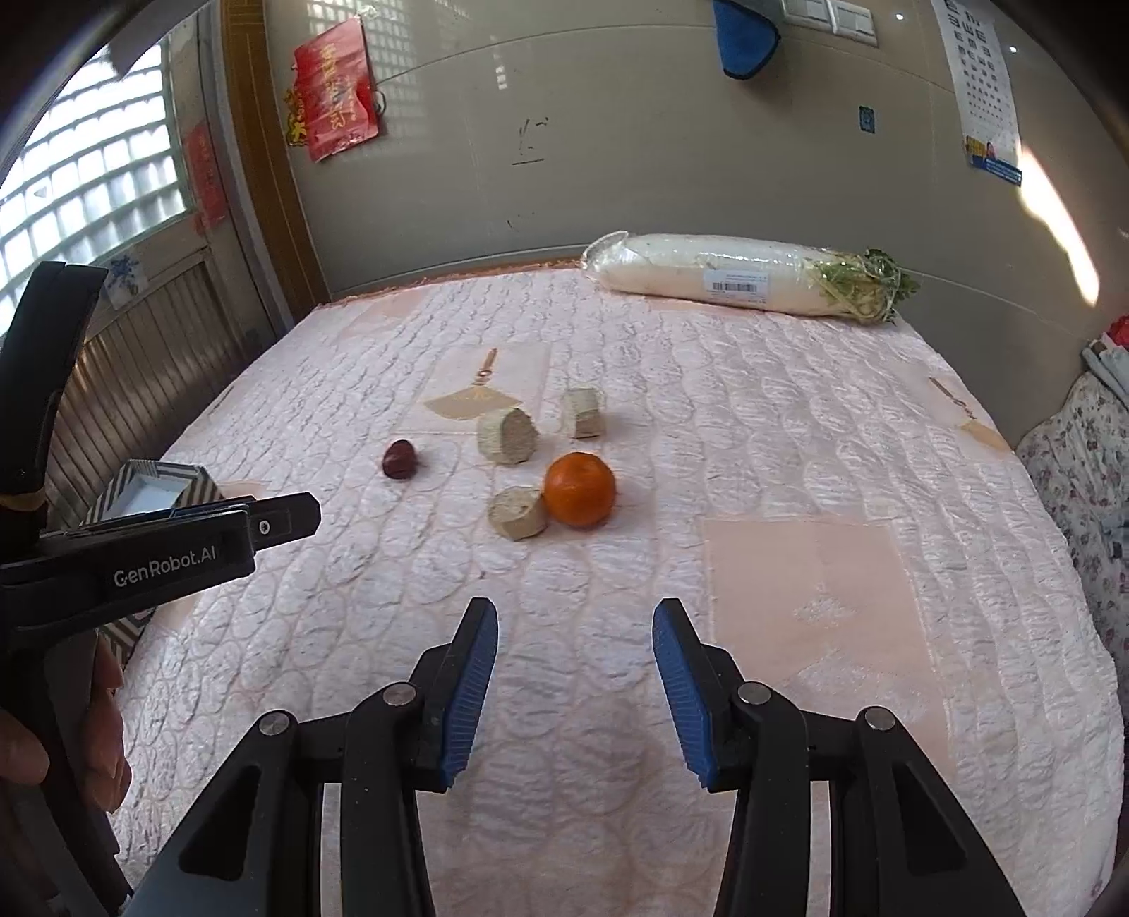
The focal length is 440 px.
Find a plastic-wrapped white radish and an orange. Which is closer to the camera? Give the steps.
Plastic-wrapped white radish: at (707, 269), depth ≈ 34.1 cm
Orange: at (578, 488), depth ≈ 19.3 cm
Depths: 19.3 < 34.1
Closer: orange
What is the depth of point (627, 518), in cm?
20.8
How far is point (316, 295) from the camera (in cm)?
70.7
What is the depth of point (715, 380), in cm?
28.2
